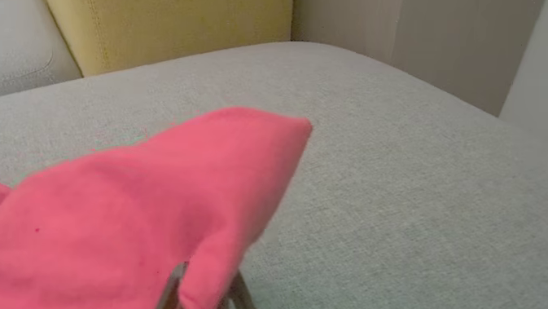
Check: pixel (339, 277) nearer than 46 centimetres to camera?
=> yes
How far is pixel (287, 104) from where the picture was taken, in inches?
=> 13.1 inches
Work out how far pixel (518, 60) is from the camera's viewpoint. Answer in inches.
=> 24.9 inches
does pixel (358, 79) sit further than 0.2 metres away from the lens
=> yes
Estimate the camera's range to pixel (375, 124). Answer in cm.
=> 31.0 centimetres
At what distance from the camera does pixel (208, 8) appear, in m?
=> 0.562 metres
